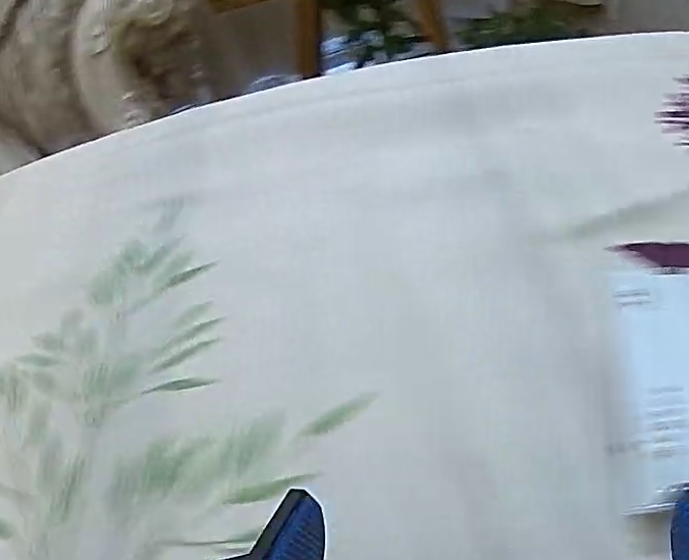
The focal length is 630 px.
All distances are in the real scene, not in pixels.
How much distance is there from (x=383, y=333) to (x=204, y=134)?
0.604ft

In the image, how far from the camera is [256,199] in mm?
265

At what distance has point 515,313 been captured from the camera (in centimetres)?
18.6

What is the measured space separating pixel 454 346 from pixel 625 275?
61 mm

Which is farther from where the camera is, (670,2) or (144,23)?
(670,2)

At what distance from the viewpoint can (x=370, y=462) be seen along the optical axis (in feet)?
0.525

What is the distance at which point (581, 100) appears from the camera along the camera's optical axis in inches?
10.66

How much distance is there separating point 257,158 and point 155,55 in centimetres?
78.9

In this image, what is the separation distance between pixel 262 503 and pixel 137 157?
22.8 centimetres

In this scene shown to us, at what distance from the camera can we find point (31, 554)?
0.533 ft

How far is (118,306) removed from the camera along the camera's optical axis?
23.6cm

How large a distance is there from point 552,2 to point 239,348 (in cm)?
205.8

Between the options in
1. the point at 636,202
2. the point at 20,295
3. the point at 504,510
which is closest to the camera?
the point at 504,510

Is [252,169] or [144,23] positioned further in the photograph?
[144,23]

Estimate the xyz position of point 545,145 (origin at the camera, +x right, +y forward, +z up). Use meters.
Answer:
(0.082, 0.249, 0.057)

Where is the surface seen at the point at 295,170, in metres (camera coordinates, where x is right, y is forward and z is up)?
(-0.023, 0.275, 0.048)

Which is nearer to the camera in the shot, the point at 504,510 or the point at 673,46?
the point at 504,510

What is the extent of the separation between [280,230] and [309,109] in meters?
0.097

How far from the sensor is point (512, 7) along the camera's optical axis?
73.37 inches

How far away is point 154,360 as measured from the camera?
20.9 centimetres

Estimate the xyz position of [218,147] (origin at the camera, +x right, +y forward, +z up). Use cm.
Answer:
(-6.5, 30.9, 6.6)

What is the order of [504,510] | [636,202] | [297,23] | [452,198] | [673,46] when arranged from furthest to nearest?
[297,23], [673,46], [452,198], [636,202], [504,510]

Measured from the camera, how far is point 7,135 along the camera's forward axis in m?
0.895
